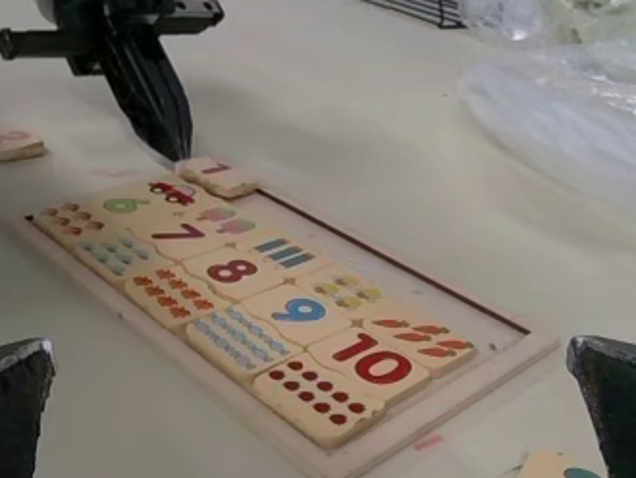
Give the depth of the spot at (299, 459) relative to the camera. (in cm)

21 centimeters

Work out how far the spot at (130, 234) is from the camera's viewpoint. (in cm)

32 centimeters

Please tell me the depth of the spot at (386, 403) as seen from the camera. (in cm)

24 centimeters

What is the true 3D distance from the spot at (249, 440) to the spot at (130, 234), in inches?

5 inches

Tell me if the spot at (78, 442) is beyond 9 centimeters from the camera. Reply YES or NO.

YES

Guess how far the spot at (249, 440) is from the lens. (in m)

0.22 meters

